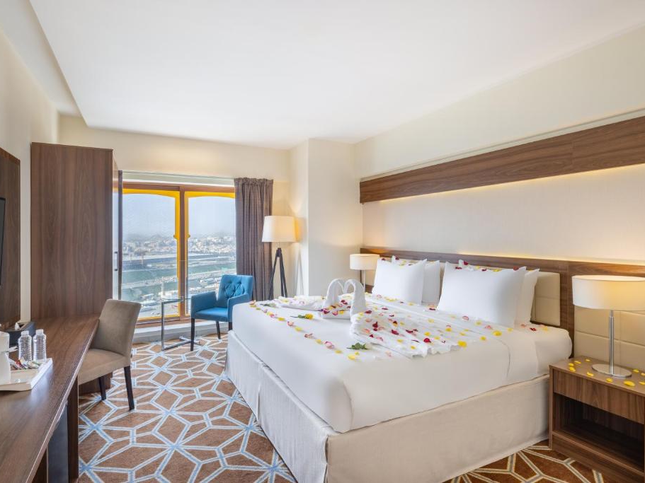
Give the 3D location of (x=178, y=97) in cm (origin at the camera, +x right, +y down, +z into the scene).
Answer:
(-136, -136, 340)

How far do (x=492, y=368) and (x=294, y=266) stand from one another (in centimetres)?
341

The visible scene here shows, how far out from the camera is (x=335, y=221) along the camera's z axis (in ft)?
16.4

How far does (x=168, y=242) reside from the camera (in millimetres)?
5041

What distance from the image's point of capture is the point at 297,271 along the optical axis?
17.3ft

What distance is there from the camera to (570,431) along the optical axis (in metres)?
2.46

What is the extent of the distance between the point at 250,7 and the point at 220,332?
13.5 ft

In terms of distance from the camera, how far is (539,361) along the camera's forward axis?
2.57 m

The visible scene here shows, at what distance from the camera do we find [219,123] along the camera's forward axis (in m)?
4.19

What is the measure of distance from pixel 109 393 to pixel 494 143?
409cm

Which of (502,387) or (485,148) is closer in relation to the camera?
(502,387)

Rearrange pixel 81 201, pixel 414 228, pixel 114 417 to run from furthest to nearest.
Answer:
pixel 414 228 > pixel 81 201 > pixel 114 417

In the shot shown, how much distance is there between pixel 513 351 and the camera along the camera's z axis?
2448mm

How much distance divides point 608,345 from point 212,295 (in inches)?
153

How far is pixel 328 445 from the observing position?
1773 mm

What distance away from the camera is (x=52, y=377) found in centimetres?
179

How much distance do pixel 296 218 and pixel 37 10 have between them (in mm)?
3534

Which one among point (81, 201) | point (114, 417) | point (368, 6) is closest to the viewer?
point (368, 6)

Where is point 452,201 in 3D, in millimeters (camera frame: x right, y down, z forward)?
(1339, -417, 3826)

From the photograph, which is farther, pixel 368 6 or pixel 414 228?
pixel 414 228

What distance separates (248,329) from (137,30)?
2308 millimetres

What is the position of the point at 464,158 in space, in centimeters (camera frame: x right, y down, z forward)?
(139, -81, 364)
